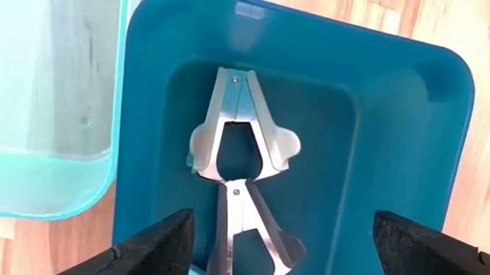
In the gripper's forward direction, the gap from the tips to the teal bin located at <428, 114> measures 0.04 metres.
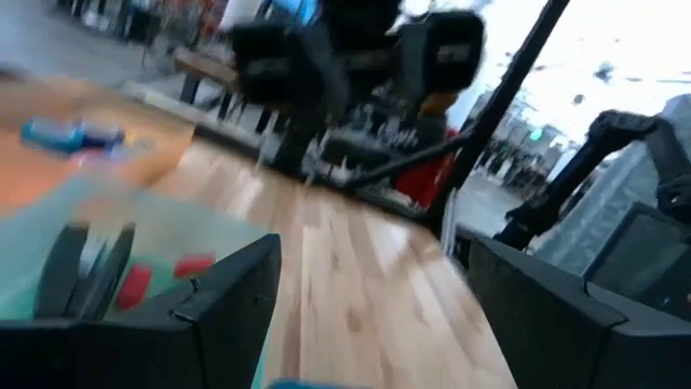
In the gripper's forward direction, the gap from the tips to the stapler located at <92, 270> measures 0.14 metres.
